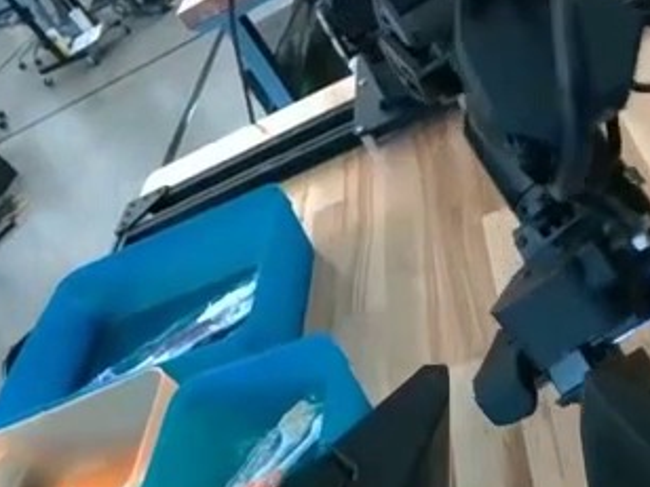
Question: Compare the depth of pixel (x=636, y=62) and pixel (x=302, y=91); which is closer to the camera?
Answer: Pixel (x=636, y=62)

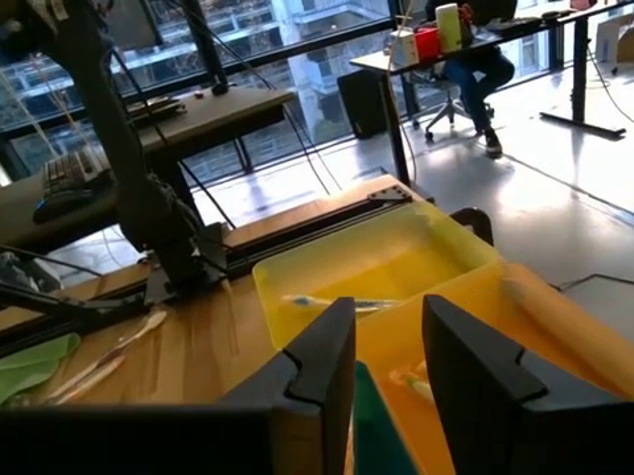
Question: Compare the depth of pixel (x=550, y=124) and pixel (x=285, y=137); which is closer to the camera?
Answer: Pixel (x=550, y=124)

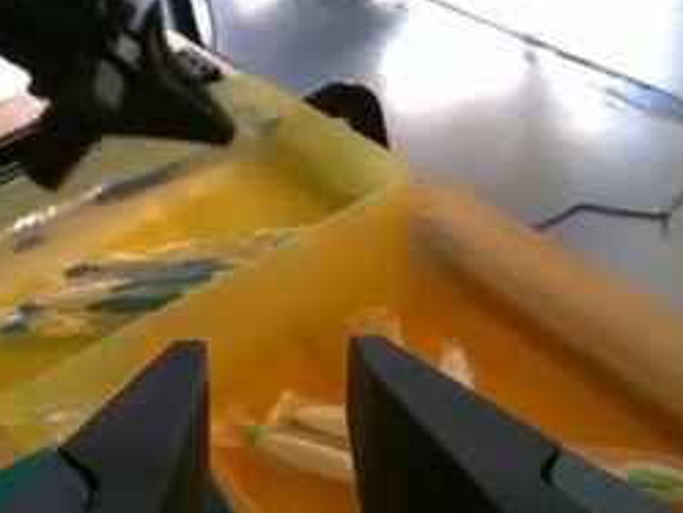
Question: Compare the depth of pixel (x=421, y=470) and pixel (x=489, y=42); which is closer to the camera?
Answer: Pixel (x=421, y=470)

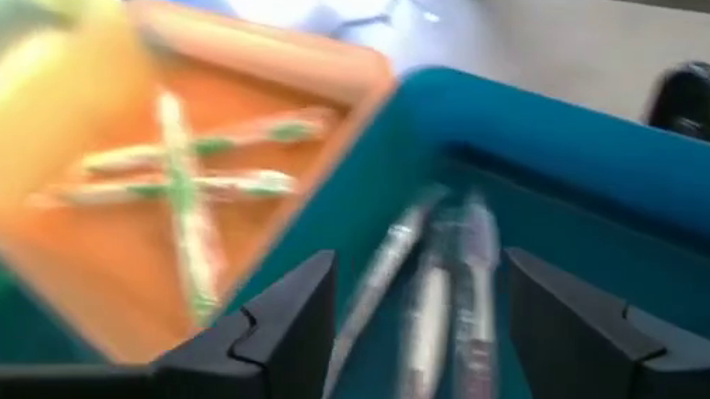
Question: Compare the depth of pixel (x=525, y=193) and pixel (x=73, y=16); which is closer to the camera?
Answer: Pixel (x=525, y=193)

